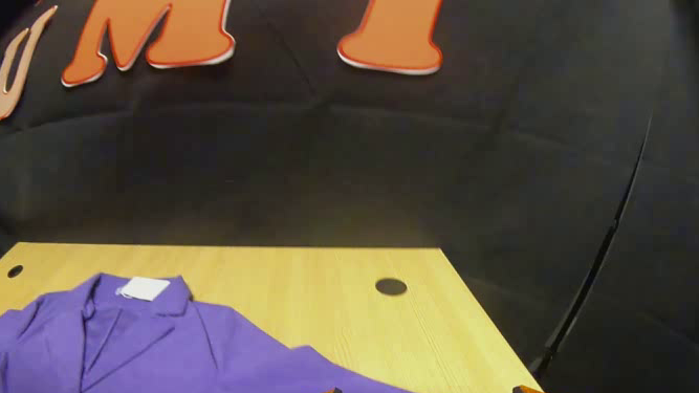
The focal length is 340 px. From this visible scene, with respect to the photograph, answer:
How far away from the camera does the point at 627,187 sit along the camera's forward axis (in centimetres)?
54.9

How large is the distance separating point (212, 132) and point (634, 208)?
845 millimetres

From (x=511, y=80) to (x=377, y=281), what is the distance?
1.541 ft

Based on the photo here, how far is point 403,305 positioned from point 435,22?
0.52 m

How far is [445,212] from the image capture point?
0.65 meters

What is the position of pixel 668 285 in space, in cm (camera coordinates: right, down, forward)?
(69.2, 19.0, 46.7)

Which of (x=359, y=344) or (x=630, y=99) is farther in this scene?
(x=630, y=99)

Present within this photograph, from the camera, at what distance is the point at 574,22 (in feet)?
1.43

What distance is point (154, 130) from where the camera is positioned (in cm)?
50.7

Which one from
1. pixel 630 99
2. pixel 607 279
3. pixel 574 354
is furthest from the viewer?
pixel 574 354

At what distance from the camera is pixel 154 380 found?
0.29 m

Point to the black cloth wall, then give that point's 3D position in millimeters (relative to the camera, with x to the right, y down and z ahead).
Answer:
(691,233), at (698, 45, 426)

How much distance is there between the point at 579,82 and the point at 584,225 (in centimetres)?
35.7

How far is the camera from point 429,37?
0.47 meters

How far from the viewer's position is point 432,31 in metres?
0.47

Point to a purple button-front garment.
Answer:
[105,379]

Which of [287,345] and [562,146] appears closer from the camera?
[287,345]

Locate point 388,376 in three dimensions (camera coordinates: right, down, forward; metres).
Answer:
(0.038, 0.241, 0.346)

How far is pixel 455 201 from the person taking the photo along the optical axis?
0.64 m

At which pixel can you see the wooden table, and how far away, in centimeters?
[335,306], 49.4 centimeters
